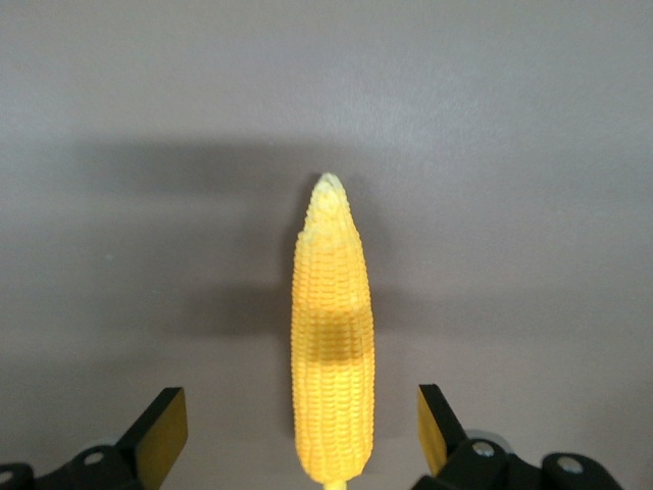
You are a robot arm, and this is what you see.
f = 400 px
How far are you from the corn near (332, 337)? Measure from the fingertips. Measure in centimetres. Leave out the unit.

4.7

